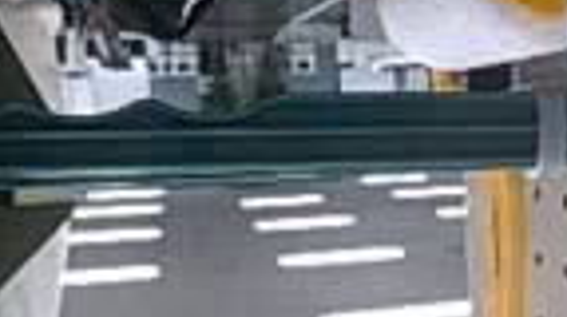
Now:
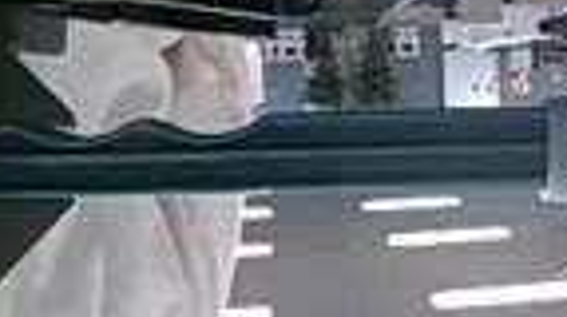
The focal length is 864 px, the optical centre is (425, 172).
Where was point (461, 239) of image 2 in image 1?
[352, 260]
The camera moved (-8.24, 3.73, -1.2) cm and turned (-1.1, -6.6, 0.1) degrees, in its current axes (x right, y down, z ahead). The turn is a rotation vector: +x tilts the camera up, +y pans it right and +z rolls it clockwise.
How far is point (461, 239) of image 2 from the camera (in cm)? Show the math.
Match in image 1: (352, 260)
Lens distortion: small
Without the rotation = (352, 260) rotated by (1.1, 6.6, -0.1) degrees = (452, 243)
Disparity in x = 452 - 461 = -9 px, too small to triangulate
Estimated depth ~ 385.1 cm
